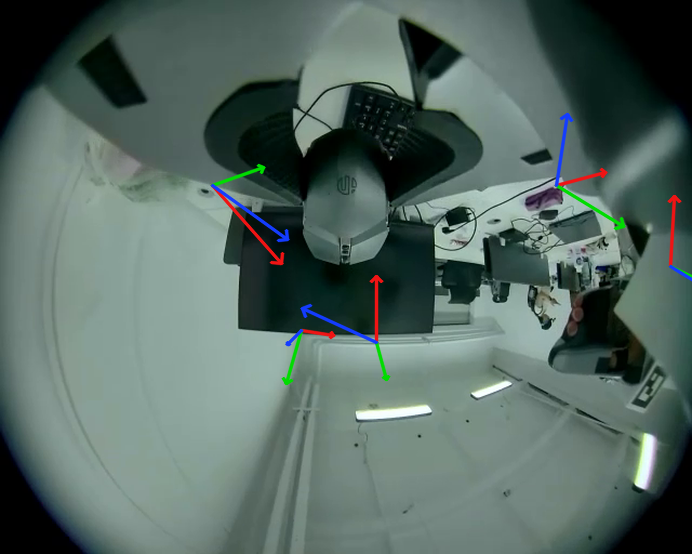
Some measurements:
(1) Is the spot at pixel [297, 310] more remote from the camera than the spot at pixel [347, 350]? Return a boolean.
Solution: false
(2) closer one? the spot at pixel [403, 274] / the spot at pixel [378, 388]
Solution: the spot at pixel [403, 274]
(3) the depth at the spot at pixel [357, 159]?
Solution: approximately 0.06 m
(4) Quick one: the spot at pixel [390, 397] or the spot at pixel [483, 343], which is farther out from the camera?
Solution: the spot at pixel [483, 343]
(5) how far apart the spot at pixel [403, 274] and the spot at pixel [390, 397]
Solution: approximately 3.64 m
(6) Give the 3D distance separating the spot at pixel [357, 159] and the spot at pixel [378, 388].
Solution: approximately 4.09 m
